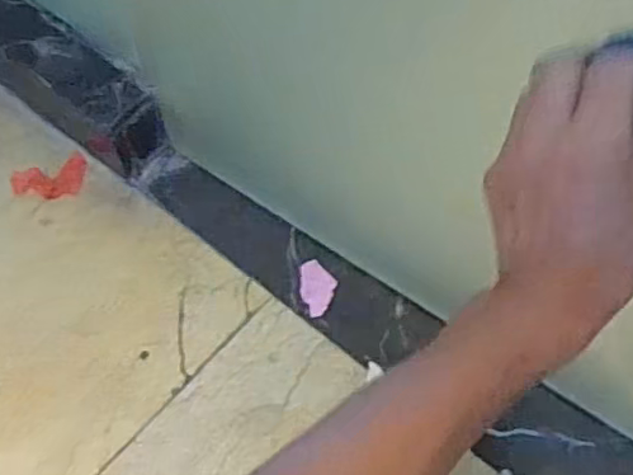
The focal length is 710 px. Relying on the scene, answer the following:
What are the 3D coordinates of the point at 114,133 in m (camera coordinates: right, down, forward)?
(-0.203, -0.104, 0.702)

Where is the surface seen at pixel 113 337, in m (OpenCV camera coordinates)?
(-0.202, 0.098, 0.685)

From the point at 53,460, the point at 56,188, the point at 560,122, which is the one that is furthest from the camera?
the point at 56,188

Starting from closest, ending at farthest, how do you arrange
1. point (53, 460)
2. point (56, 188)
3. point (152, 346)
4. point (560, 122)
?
point (560, 122)
point (53, 460)
point (152, 346)
point (56, 188)

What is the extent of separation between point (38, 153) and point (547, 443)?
591 millimetres

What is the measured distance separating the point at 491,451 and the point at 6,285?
1.631 feet

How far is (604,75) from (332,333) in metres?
0.400

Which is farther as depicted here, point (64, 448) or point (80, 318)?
point (80, 318)

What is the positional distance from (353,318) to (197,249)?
0.568 ft

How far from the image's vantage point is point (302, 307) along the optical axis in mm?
691

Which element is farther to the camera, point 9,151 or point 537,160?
point 9,151

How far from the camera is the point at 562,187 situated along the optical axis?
32.0 cm

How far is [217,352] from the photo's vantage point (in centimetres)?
67.0

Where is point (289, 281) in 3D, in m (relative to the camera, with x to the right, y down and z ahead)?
(-0.029, 0.044, 0.711)

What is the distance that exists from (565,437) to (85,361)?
439 millimetres

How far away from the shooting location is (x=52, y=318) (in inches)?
27.55

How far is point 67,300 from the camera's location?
708 mm

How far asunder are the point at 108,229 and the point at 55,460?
249 millimetres

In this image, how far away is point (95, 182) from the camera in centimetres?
76.4

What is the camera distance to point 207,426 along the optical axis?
0.626 meters

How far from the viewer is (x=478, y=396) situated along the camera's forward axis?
0.972 ft

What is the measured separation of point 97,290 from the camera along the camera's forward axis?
2.337ft

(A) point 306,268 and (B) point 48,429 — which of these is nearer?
(B) point 48,429
